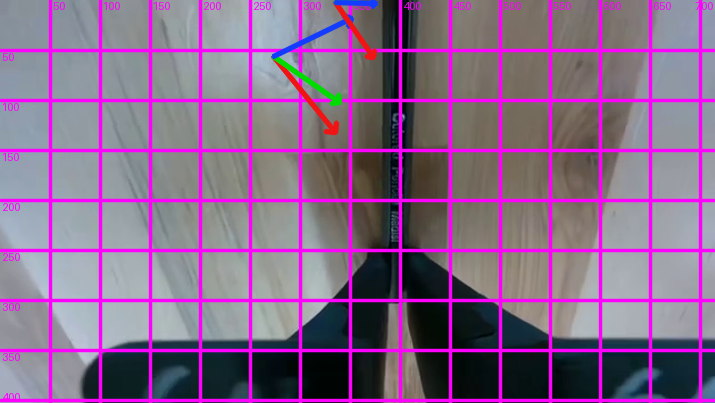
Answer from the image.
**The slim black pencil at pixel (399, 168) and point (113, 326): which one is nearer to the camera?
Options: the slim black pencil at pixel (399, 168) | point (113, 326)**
the slim black pencil at pixel (399, 168)

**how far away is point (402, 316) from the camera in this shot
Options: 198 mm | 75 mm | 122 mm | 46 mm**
122 mm

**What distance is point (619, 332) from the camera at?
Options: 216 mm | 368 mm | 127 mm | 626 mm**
127 mm

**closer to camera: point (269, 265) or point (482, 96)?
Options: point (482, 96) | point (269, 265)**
point (482, 96)

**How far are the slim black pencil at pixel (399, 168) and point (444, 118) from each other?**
17 mm

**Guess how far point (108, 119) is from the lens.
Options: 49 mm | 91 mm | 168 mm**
91 mm

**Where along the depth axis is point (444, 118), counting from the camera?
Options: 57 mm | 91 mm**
91 mm

